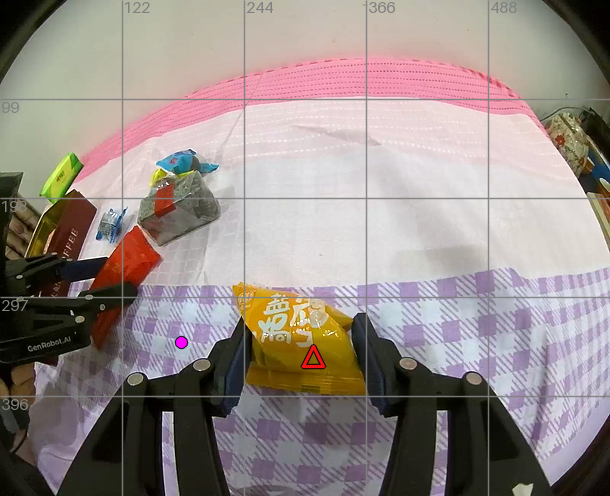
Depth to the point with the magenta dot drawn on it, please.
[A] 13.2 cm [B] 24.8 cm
[A]
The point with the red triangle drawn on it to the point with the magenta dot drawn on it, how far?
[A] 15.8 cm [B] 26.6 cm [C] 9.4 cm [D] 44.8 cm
[C]
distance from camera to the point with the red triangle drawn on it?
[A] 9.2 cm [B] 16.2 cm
[A]
